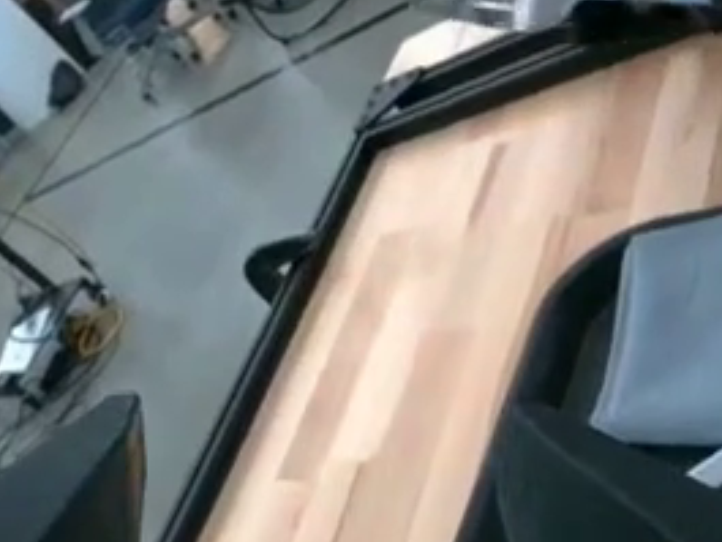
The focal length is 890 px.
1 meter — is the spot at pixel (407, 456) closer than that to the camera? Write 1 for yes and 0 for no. 1
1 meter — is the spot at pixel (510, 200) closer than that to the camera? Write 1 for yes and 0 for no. 1
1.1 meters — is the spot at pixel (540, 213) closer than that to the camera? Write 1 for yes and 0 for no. 1
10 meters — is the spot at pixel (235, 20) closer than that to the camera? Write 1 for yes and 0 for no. 1
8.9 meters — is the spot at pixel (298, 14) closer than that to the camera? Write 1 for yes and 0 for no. 1
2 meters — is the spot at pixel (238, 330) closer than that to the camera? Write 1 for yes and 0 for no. 0
